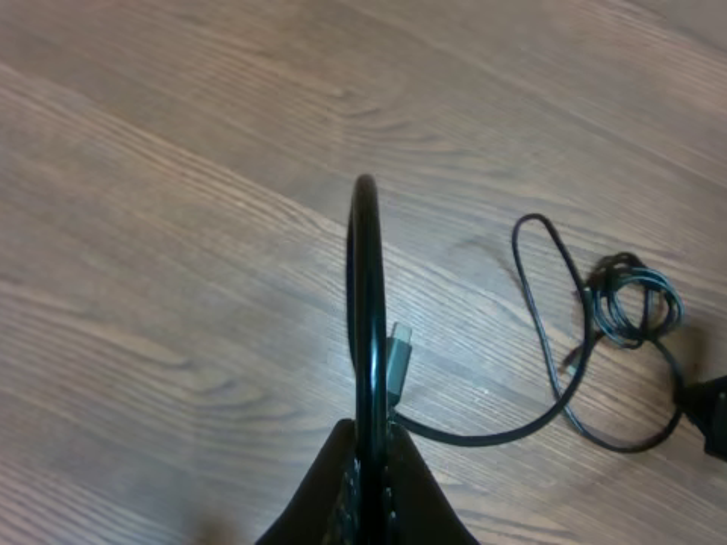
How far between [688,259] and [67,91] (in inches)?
23.91

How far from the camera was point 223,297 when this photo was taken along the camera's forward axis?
42.2 centimetres

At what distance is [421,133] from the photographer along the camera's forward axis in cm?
47.2

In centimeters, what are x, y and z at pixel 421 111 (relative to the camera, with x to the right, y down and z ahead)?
(5.7, -15.7, 47.7)

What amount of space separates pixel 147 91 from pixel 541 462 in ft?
1.59

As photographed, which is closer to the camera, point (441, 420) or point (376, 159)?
point (441, 420)

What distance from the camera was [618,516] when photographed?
1.397 ft

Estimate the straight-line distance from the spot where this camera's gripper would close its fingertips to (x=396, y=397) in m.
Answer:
0.33

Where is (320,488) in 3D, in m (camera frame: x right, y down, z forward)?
(-0.006, 0.029, 0.067)

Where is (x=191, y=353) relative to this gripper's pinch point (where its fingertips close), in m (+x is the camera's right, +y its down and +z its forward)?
(-0.144, 0.033, 0.316)

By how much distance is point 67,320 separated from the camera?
405 mm

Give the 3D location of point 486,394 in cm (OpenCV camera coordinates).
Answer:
(11.0, 10.8, 43.3)

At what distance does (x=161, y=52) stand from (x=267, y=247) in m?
0.21

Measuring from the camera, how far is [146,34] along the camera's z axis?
45.9 centimetres

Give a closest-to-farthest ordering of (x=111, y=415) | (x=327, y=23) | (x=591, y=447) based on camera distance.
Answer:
(x=111, y=415), (x=591, y=447), (x=327, y=23)

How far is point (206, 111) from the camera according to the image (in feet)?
1.48

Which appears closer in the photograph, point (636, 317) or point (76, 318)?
point (76, 318)

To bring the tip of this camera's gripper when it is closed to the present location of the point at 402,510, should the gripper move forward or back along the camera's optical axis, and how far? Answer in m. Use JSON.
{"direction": "back", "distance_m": 0.034}

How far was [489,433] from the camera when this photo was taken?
0.43 m

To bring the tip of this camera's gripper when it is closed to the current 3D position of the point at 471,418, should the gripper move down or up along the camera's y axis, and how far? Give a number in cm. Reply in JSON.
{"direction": "down", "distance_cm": 9.4}

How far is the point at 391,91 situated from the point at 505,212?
0.16 metres

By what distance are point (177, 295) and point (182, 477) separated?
0.479ft

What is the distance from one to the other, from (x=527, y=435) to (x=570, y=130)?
30.1 centimetres

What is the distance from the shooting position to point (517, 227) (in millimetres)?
465

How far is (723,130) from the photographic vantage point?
0.51 meters

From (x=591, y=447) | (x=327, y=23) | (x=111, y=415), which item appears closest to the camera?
(x=111, y=415)

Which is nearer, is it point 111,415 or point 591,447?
point 111,415
